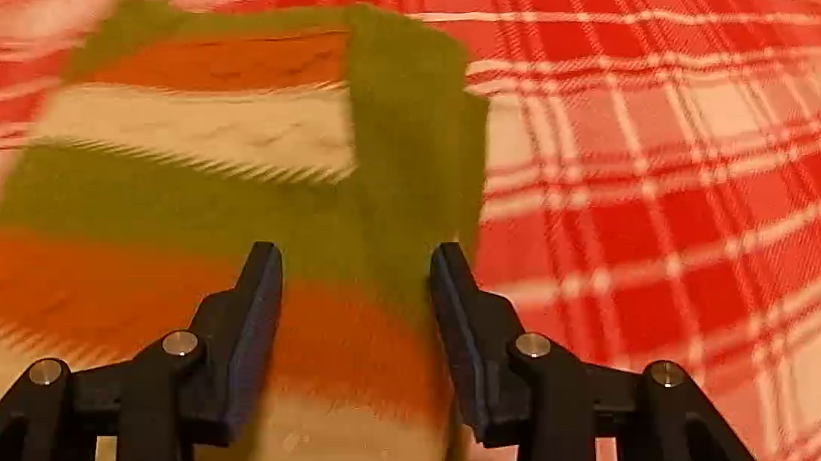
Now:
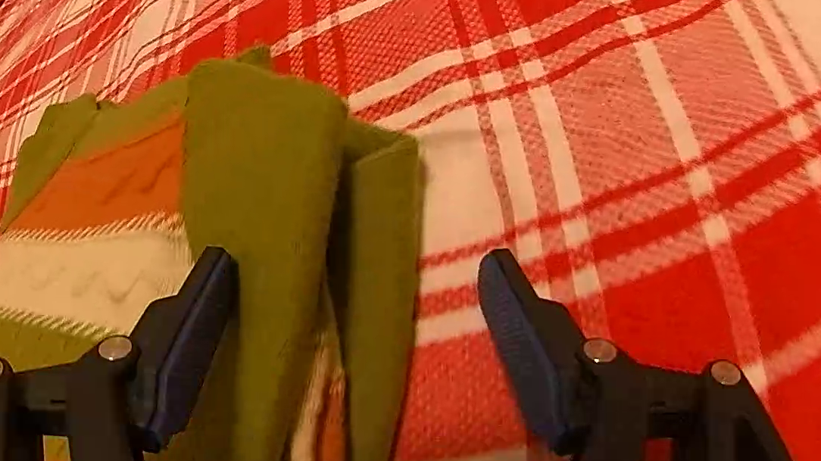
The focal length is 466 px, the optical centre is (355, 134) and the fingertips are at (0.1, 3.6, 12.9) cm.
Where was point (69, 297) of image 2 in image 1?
[186, 139]
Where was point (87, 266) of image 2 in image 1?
[212, 118]
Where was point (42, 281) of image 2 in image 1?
[141, 124]
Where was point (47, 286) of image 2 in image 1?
[150, 129]
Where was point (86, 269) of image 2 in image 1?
[212, 120]
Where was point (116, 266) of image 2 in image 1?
[258, 119]
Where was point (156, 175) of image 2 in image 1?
[308, 63]
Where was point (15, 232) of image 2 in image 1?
[92, 85]
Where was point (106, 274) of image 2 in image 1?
[242, 125]
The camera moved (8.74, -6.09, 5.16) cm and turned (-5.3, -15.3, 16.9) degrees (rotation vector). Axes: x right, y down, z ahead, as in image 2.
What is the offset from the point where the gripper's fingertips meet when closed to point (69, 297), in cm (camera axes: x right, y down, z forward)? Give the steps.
In image 1: (186, 139)
Lens distortion: too large to triangulate
Depth: about 13.7 cm
Right of the camera: about -10.3 cm
Down from the camera: about 5.9 cm
From the fingertips = (right, down, depth) - fingertips = (-10.3, 5.9, 13.7) - (0.1, 3.6, 12.9) = (-10.4, 2.3, 0.8) cm
Between the fingers? no
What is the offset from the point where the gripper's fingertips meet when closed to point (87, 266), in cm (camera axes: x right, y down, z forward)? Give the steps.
In image 1: (212, 118)
Lens distortion: too large to triangulate
Depth: about 14.2 cm
Right of the camera: about -9.6 cm
Down from the camera: about 4.7 cm
From the fingertips = (right, down, depth) - fingertips = (-9.6, 4.7, 14.2) - (0.1, 3.6, 12.9) = (-9.7, 1.1, 1.3) cm
Between the fingers? no
